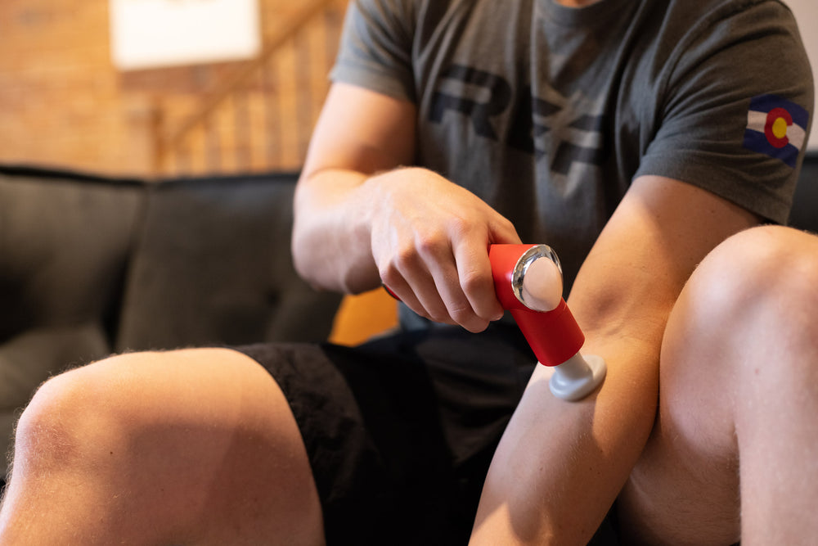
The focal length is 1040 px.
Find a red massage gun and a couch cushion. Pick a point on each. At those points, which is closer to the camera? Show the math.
Red massage gun: pixel (545, 315), depth ≈ 75.0 cm
Couch cushion: pixel (219, 268), depth ≈ 170.8 cm
Depths: 75.0 < 170.8
Closer to the camera: red massage gun
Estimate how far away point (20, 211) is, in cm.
170.3
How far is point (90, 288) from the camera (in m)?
1.72
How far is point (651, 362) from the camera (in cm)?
82.5
